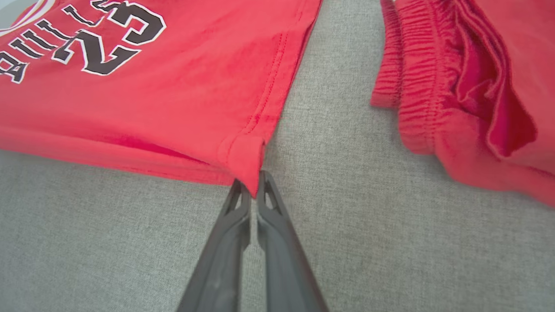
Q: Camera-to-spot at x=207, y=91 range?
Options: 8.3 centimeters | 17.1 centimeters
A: 17.1 centimeters
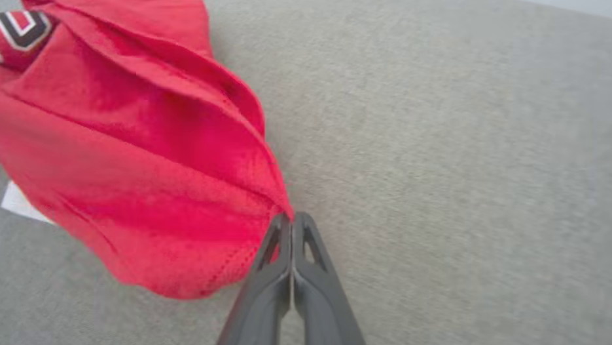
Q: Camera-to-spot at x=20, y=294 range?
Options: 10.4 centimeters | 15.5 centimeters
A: 15.5 centimeters
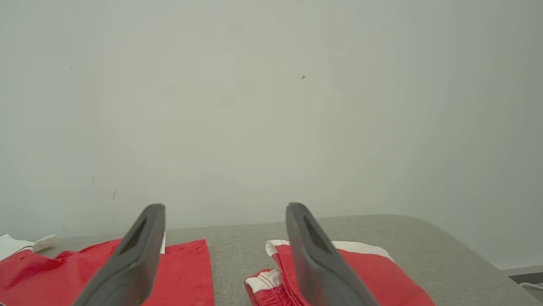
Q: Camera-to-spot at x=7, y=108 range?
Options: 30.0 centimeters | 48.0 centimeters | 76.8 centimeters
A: 48.0 centimeters
